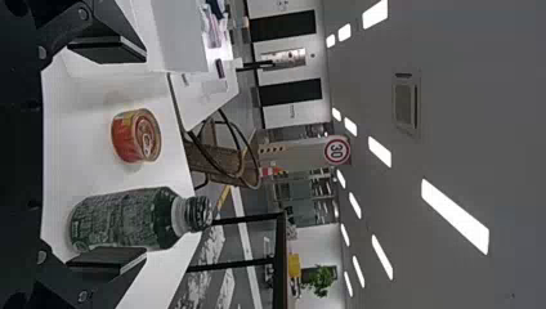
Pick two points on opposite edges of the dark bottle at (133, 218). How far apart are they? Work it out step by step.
Real size ≈ 13.9 cm
Opposite edges: (69, 220), (214, 217)
Size in pixels = √((214 − 69)² + (220 − 217)²) = 145 px
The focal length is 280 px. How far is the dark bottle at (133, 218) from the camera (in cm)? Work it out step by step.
Depth = focal length × real size / size in pixels = 280 × 13.9 / 145 = 26.8 cm
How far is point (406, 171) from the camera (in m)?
4.088
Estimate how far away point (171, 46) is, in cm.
53.2
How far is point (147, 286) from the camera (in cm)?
40.2
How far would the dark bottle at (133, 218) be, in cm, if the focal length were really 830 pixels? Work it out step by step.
Depth = focal length × real size / size in pixels = 830 × 13.9 / 145 = 79.6 cm
